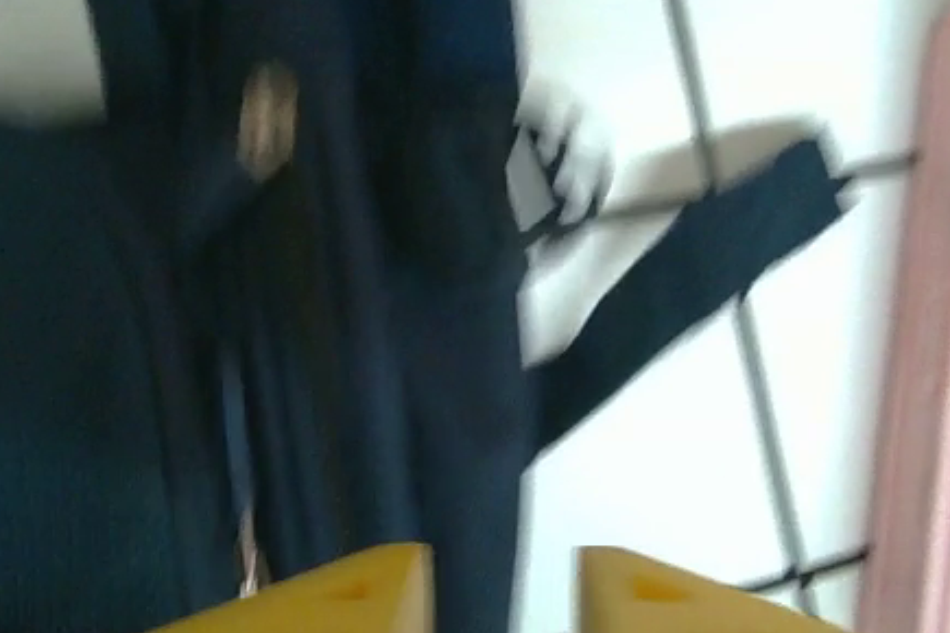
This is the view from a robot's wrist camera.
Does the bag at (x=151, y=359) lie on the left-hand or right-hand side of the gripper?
Left
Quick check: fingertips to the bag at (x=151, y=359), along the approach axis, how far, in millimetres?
About 89 mm
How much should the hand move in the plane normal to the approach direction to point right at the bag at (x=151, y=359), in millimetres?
Left by 75 mm; down by 27 mm
